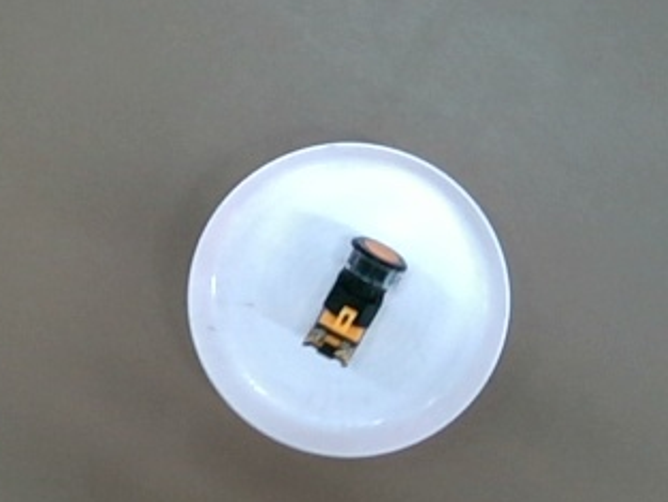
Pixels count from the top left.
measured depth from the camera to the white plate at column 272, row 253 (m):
0.50
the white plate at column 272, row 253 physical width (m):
0.19
